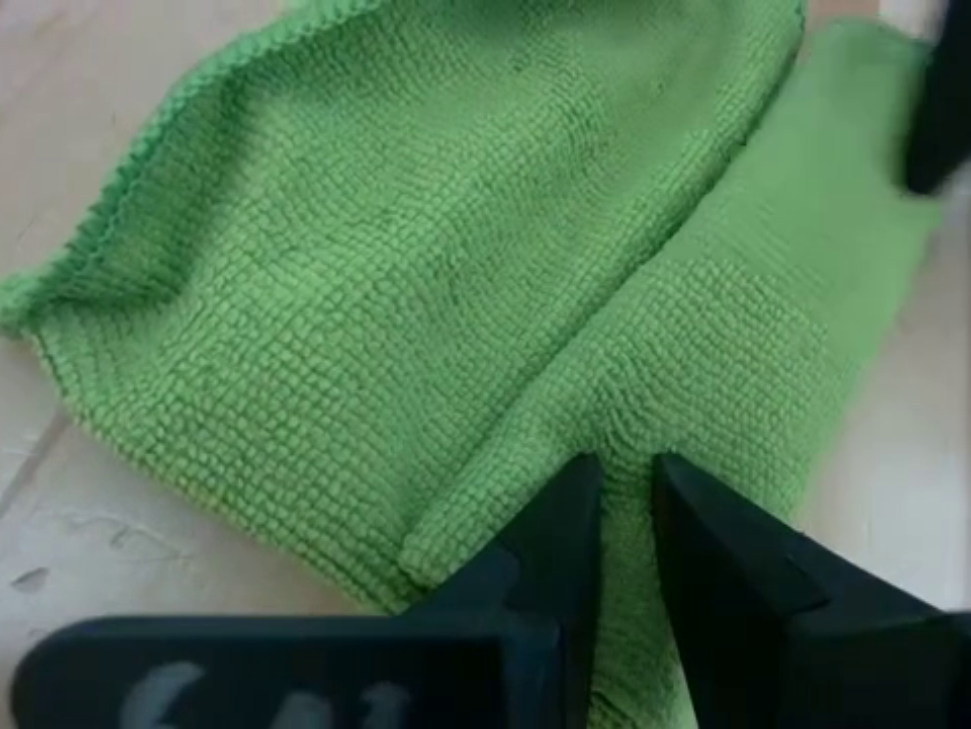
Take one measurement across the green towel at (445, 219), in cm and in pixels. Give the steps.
Real size ≈ 12.2 cm
Opposite edges: (183, 80), (835, 426)
Apparent size = √((835 − 183)² + (426 − 80)²) = 738 px
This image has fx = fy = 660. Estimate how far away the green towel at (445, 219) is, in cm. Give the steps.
Depth = focal length × real size / apparent size = 660 × 12.2 / 738 = 10.9 cm
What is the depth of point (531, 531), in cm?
7.6
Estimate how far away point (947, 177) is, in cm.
14.9
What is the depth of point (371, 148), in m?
0.114
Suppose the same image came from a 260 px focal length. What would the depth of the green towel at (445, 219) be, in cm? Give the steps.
Depth = focal length × real size / apparent size = 260 × 12.2 / 738 = 4.3 cm
